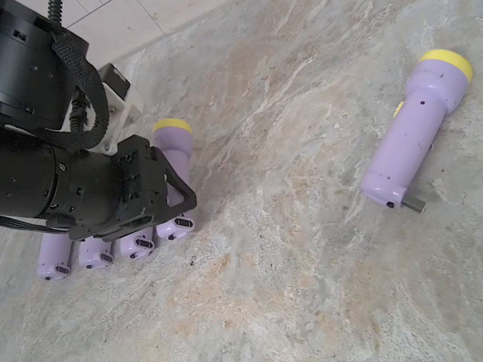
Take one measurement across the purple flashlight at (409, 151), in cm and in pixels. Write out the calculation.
True size ≈ 12.9 cm
Edge pixels: (389, 206), (446, 50)
Apparent size = √((446 − 389)² + (206 − 50)²) = 166 px
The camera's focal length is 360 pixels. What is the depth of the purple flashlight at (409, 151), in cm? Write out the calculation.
Distance = focal length × true size ÷ apparent size = 360 × 12.9 ÷ 166 = 28.0 cm
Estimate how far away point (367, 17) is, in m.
0.41
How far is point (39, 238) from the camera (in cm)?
59.2
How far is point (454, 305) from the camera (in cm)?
26.5
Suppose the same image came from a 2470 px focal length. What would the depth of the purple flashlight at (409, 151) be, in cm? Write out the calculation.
Distance = focal length × true size ÷ apparent size = 2470 × 12.9 ÷ 166 = 191.9 cm
